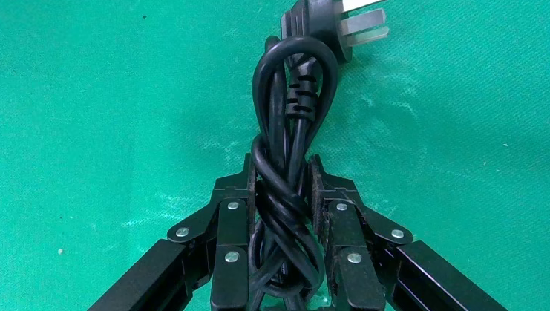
how about the surface at [277, 185], is it farther than 260 mm from the camera
True or false? -> false
How much distance lies between the surface at [116, 70] and the surface at [161, 215], point to point? -> Roughly 89 mm.
ok so the surface at [161, 215] and the surface at [321, 1], which one is further away from the camera in this shot -> The surface at [161, 215] is the more distant one.
Depth reading at the surface at [116, 70]? -> The surface at [116, 70] sits about 186 mm away.
